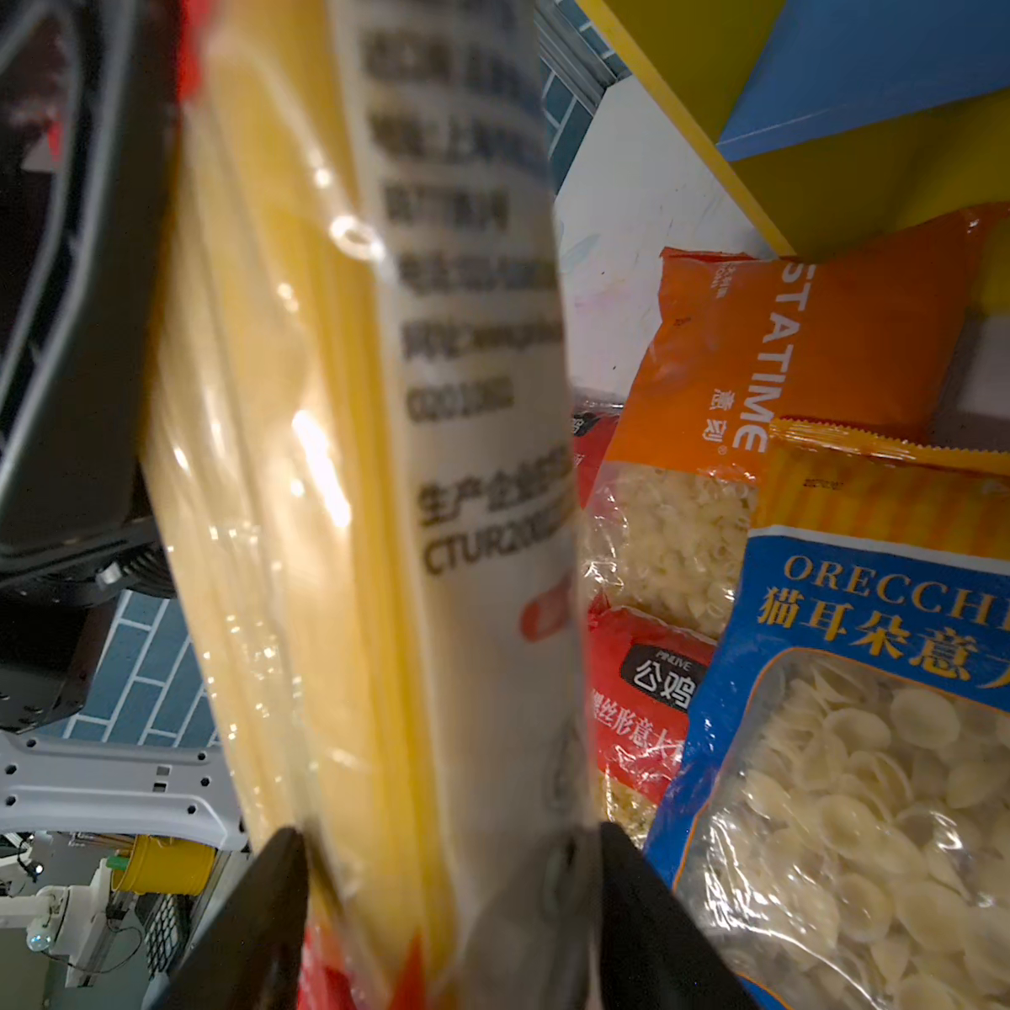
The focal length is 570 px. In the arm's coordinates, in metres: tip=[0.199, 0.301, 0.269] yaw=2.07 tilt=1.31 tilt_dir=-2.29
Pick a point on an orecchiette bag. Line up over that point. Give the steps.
Orecchiette bag: at (944, 826)
Spot straight below the gripper: (911, 929)
Offset right in the picture ≈ 0.024 m
Offset up in the picture ≈ 0.027 m
Picture right, in the arm's axes = (cos(yaw), sin(yaw)) = (cos(2.07), sin(2.07)) = (-0.479, 0.878)
Picture up, in the arm's axes = (-sin(yaw), cos(yaw)) = (-0.878, -0.479)
Move = offset right * picture right + offset up * picture up = 0.024 * (-0.479, 0.878) + 0.027 * (-0.878, -0.479) = (-0.035, 0.008) m
Goal = tip + move = (0.199, 0.301) + (-0.035, 0.008) = (0.164, 0.309) m
Distance to move = sqrt((-0.035)^2 + 0.008^2) = 0.036 m
Lined up before moving (within 0.02 m)? 0.036 >= 0.02, so no
